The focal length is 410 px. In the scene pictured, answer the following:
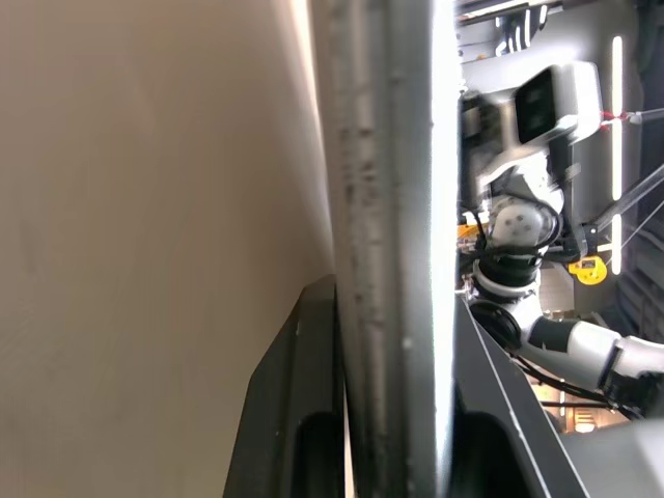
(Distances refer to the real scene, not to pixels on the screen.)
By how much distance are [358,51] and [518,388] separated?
0.192 ft

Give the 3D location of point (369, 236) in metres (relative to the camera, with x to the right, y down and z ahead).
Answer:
(0.006, -0.002, 0.063)

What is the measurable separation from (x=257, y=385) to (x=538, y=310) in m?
0.424

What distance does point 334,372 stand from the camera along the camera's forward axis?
0.068 m

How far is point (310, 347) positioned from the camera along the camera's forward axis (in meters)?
0.070

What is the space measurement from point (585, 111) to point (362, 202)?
0.801ft

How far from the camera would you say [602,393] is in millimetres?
374

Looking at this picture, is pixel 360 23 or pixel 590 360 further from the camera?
pixel 590 360

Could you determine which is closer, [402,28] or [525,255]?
[402,28]

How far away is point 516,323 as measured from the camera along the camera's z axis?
0.409 m

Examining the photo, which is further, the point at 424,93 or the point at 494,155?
the point at 494,155

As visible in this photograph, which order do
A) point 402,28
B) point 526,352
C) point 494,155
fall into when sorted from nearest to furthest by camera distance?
point 402,28, point 494,155, point 526,352

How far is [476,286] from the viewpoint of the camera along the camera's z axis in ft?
1.363

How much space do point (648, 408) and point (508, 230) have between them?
0.625 ft

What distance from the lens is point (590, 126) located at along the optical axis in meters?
0.246

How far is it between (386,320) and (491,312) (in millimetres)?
383

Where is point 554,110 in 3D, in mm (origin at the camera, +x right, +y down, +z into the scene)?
(135, -83, 246)

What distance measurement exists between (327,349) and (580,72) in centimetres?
26.0

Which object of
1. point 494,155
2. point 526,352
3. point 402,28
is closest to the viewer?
point 402,28

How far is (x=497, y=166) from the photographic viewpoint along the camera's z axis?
0.290 metres

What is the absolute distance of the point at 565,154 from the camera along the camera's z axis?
0.874 feet

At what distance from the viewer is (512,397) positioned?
67mm

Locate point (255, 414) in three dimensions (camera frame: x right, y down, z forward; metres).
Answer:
(-0.012, 0.026, 0.064)
